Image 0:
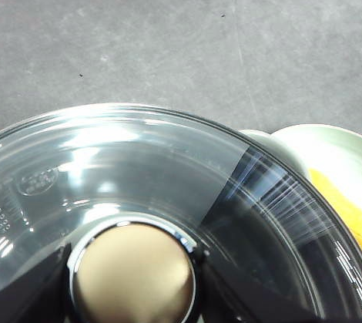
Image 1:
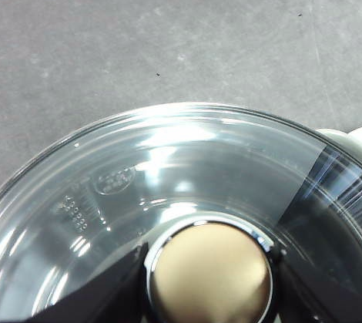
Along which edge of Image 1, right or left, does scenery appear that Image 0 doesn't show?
left
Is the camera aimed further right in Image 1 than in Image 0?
no
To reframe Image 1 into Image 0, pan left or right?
right
